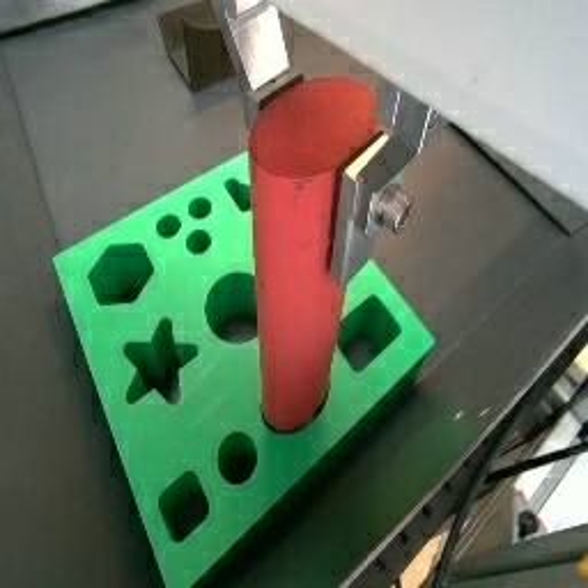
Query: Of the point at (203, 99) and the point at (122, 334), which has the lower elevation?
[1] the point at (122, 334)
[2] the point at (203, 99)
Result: 2
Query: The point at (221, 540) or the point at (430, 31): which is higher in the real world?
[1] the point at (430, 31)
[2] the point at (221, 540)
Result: 1
